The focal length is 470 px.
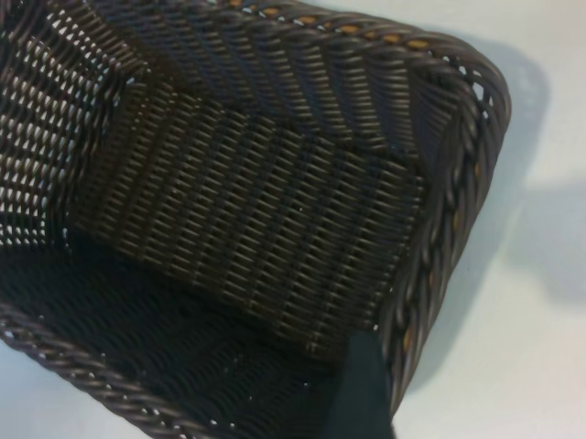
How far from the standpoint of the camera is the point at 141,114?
38.1 centimetres

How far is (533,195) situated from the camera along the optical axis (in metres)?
0.294

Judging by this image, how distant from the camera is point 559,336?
26.4 cm

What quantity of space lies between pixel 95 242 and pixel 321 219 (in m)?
0.180

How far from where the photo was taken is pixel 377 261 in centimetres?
30.5

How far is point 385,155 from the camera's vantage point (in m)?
0.320

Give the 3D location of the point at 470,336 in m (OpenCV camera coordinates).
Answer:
(0.102, 0.075, 0.278)

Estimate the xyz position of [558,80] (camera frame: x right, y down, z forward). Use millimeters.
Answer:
(174, -85, 314)

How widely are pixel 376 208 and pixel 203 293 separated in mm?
134

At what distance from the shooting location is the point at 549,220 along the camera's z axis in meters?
0.287

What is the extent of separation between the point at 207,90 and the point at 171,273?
142 millimetres

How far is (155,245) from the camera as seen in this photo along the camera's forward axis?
0.354 metres

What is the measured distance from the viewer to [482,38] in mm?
340

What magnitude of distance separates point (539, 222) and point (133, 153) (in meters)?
0.298

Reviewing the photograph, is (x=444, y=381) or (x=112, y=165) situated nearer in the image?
(x=444, y=381)

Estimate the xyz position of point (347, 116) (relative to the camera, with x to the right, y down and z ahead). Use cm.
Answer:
(3.3, -6.0, 30.3)

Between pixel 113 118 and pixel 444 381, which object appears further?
pixel 113 118

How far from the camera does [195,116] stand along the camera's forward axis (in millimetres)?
371

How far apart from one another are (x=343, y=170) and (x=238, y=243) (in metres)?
0.091

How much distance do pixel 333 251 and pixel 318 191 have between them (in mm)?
45
